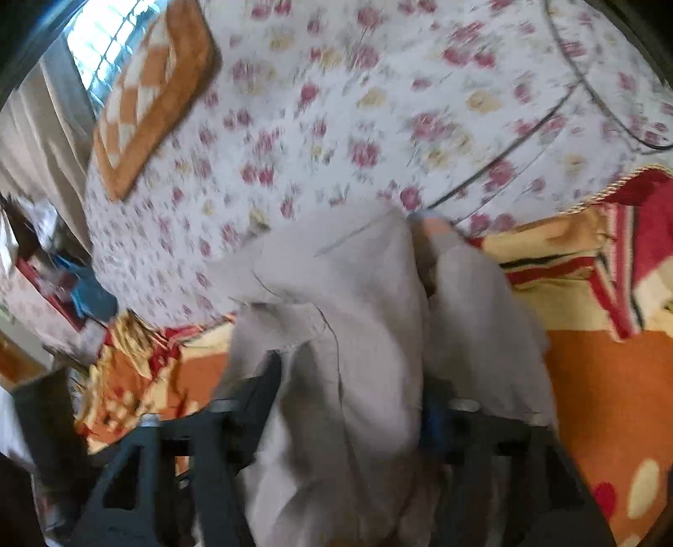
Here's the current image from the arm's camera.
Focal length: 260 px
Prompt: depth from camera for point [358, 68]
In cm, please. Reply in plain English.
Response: Somewhere near 19.0 cm.

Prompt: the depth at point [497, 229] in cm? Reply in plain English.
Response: About 20.1 cm from the camera.

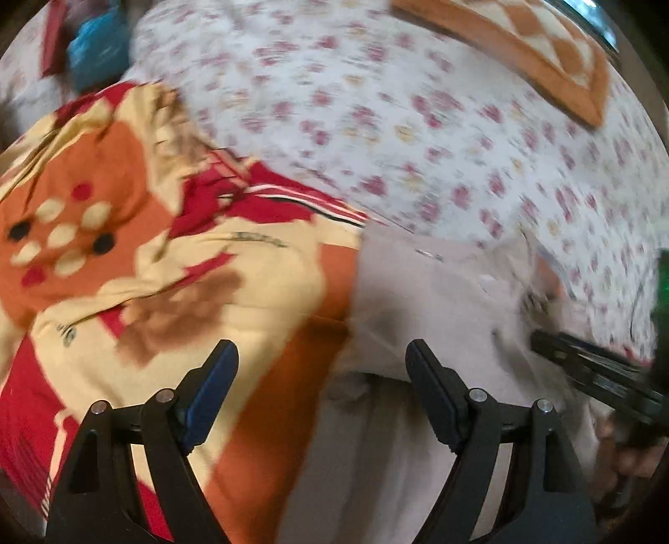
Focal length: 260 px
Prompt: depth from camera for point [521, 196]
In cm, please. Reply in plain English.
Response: Somewhere near 26.5 cm.

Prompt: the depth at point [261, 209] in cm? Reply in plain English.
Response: About 29.6 cm from the camera.

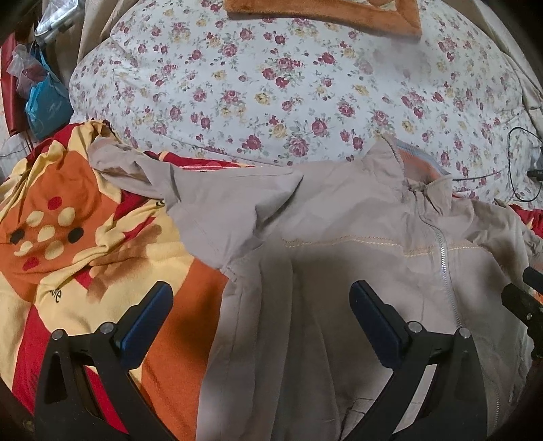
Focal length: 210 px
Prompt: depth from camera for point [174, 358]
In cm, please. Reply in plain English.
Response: Somewhere near 12.4 cm.

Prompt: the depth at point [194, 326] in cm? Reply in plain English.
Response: About 14.5 cm from the camera.

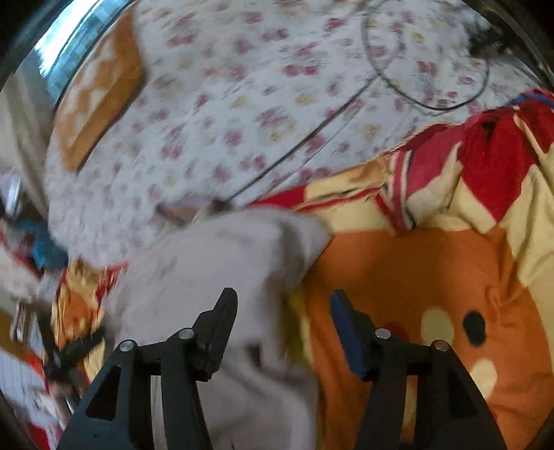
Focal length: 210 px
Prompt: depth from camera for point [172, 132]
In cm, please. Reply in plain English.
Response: Somewhere near 31.4 cm.

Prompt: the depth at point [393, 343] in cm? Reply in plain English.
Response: About 6.7 cm from the camera.

